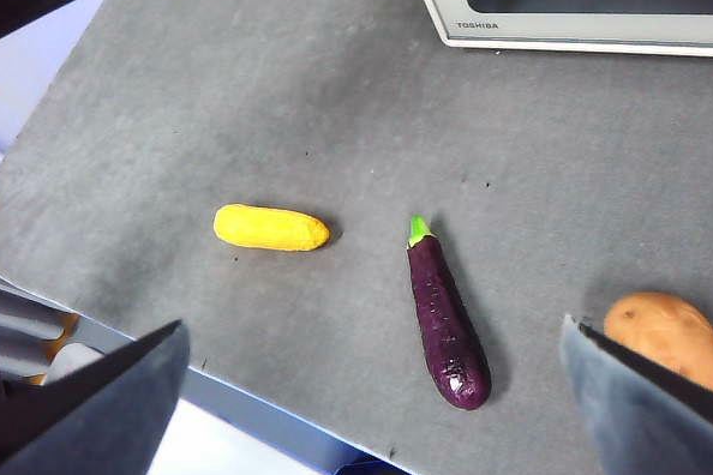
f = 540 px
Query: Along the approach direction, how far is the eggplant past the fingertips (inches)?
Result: 10.1 inches forward.
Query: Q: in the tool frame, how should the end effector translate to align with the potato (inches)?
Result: 7.2 inches to the right and 4.6 inches down.
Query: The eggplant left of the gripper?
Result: no
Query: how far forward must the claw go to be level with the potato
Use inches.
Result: I'd say 6.9 inches.
